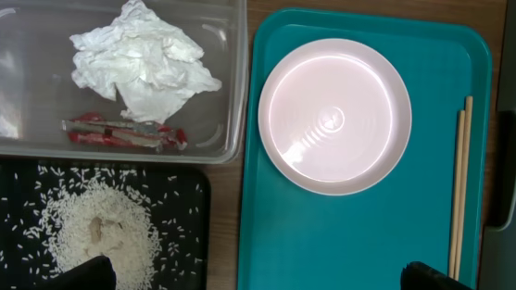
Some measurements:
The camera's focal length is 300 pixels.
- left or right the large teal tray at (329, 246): right
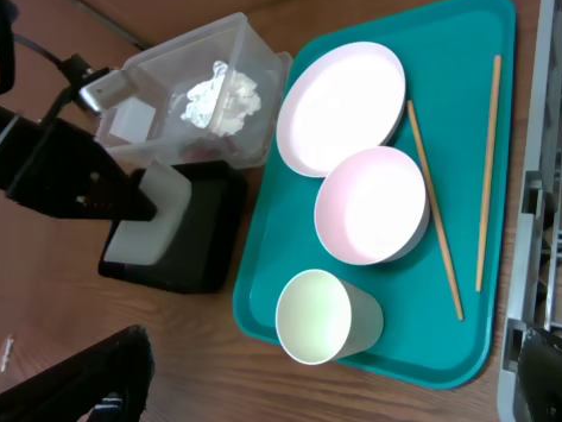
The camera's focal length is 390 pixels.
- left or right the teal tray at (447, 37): right
